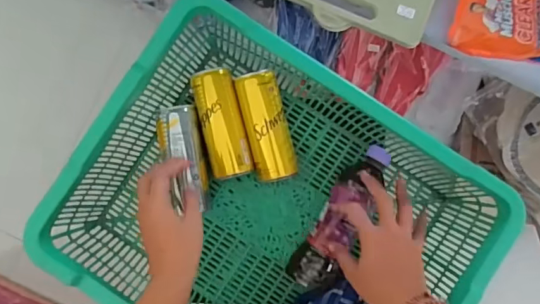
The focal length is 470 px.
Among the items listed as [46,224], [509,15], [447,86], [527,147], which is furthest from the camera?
[447,86]

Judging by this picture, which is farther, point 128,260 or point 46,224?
point 128,260

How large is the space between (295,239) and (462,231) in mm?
202

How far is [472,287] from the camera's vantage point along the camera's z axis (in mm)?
504

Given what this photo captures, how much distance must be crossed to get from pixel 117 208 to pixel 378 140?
344mm

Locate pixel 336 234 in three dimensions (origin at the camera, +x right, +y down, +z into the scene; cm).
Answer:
(7.9, 9.8, 56.5)

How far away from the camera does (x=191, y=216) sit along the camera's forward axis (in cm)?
48.0

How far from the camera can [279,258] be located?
24.15 inches

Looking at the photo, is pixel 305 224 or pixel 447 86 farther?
pixel 447 86

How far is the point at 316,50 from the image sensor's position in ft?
2.979

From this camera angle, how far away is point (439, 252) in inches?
22.77

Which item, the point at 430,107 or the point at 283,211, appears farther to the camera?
the point at 430,107

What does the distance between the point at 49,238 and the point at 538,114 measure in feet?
2.616

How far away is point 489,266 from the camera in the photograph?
0.501m

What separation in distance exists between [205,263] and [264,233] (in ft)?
0.277

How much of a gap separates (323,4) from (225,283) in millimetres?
370

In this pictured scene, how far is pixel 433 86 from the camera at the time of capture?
100.2 cm

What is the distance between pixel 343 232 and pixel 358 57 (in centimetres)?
44.1

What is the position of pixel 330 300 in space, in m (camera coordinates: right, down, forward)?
(0.069, 0.169, 0.549)

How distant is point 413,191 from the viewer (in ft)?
2.024

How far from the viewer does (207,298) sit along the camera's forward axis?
2.000 feet

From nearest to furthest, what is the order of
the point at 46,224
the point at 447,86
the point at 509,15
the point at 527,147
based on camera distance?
the point at 46,224 → the point at 509,15 → the point at 527,147 → the point at 447,86

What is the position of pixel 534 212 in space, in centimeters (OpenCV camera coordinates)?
(48.8, 11.1, 87.7)
